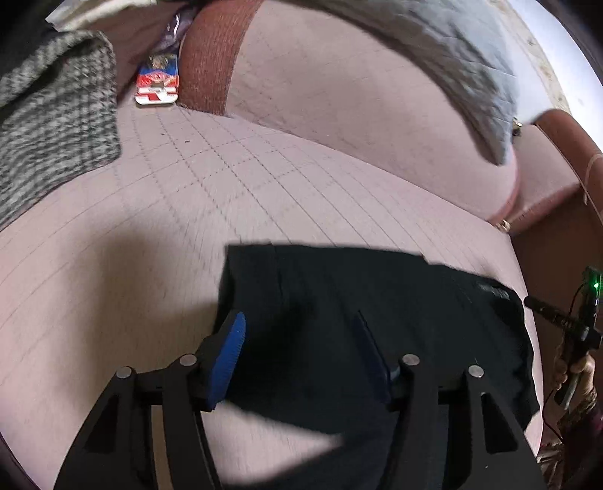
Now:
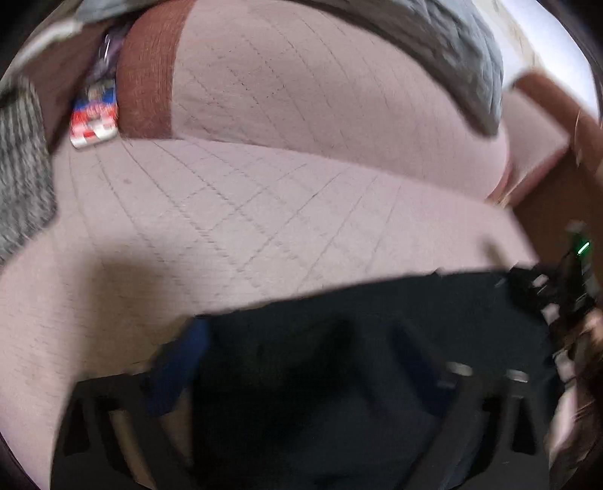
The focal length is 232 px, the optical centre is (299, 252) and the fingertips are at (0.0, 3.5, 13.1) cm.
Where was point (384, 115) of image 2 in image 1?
[403, 127]
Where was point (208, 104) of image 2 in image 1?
[259, 93]
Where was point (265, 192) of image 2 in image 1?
[296, 171]
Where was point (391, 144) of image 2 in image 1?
[404, 153]
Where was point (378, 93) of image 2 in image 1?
[401, 108]
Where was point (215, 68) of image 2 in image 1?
[270, 65]
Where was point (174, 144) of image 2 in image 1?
[226, 120]
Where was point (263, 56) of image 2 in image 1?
[311, 62]
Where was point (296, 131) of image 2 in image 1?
[326, 129]
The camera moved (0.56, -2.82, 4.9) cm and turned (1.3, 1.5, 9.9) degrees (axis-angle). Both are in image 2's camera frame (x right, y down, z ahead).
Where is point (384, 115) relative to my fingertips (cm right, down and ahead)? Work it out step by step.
In image 1: (403, 127)
Lens distortion: too large to triangulate
Depth ≈ 23.8 cm
Right of the camera ≈ 10.7 cm
Down from the camera ≈ -17.2 cm
From the fingertips = (right, down, depth) - fingertips = (10.7, -17.2, 23.8) - (0.0, 3.5, 13.1) = (10.7, -20.7, 10.7) cm
Between the fingers? no
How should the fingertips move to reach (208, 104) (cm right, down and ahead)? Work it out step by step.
In image 1: (259, 93)
Lens distortion: too large to triangulate
Depth ≈ 19.5 cm
Right of the camera ≈ -9.6 cm
Down from the camera ≈ -15.7 cm
From the fingertips = (right, down, depth) - fingertips = (-9.6, -15.7, 19.5) - (0.0, 3.5, 13.1) = (-9.6, -19.2, 6.4) cm
Between the fingers? no
